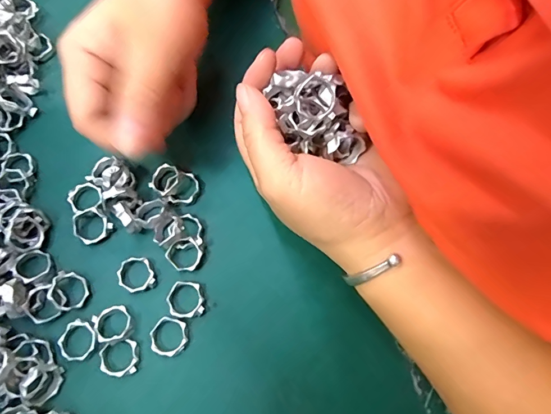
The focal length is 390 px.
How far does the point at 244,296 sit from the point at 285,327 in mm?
29

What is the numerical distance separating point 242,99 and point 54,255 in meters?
0.153

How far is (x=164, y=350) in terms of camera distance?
21.2cm

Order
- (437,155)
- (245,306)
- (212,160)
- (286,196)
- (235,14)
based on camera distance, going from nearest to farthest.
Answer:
(437,155)
(286,196)
(245,306)
(212,160)
(235,14)

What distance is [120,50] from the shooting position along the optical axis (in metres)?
0.182

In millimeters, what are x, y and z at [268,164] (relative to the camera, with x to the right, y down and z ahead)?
(-3, -20, 184)

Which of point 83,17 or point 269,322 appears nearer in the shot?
point 83,17

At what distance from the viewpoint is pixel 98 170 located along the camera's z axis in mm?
246

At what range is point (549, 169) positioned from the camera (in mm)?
125

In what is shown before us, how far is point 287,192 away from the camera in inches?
7.15

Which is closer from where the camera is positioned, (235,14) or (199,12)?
(199,12)

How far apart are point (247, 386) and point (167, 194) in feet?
0.395

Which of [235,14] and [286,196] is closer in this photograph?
[286,196]

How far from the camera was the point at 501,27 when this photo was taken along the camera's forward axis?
14.6cm

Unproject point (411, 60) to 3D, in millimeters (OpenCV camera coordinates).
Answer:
(59, -64, 172)

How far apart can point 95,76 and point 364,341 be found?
0.199 meters

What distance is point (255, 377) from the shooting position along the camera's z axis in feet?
0.697

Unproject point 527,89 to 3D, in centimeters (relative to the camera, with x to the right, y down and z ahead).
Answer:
(8.2, -3.8, 13.1)

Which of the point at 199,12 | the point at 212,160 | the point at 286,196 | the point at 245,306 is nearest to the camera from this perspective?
the point at 286,196

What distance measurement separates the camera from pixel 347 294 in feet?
0.746

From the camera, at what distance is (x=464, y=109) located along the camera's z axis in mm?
152

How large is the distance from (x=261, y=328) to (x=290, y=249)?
1.92 inches

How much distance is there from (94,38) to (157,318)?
0.503ft
